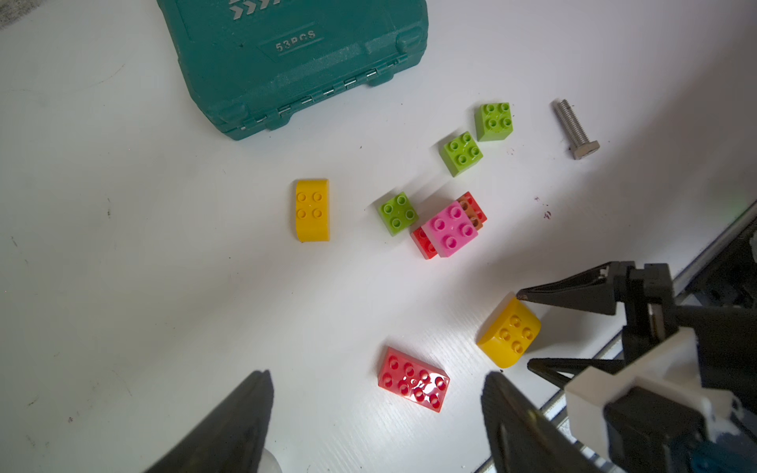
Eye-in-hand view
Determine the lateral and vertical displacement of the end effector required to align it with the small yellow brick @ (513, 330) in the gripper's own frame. 13 cm right / 11 cm down
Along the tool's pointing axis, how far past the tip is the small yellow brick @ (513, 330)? 13 cm
